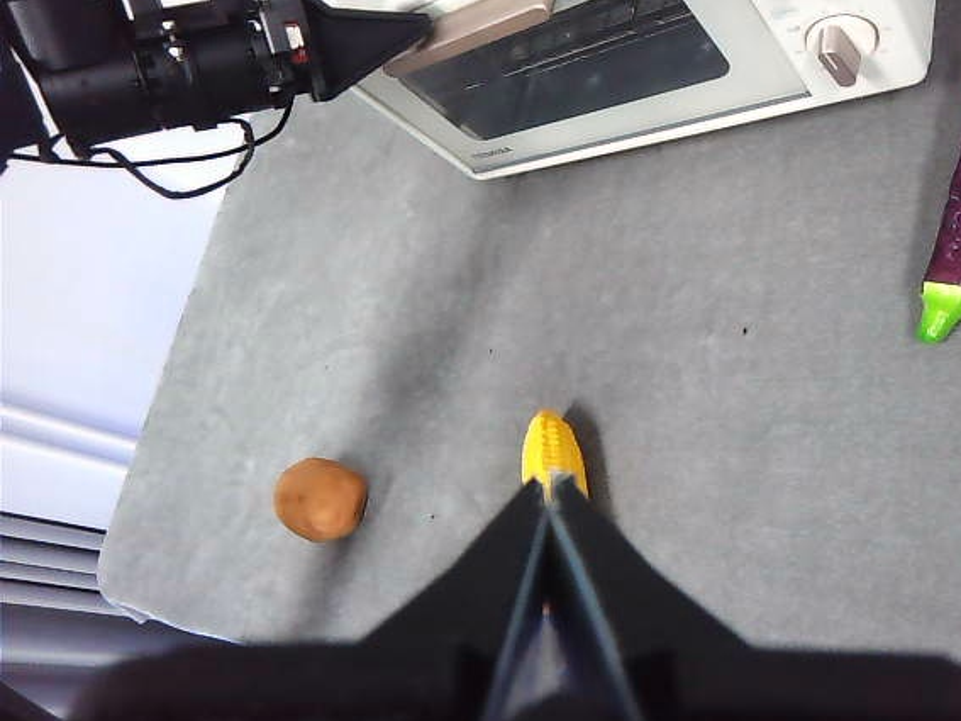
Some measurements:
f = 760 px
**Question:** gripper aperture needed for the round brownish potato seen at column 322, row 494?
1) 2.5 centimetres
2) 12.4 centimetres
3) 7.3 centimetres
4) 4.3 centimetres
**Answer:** 3

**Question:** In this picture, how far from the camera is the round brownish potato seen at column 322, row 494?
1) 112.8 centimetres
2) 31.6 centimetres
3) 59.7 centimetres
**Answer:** 3

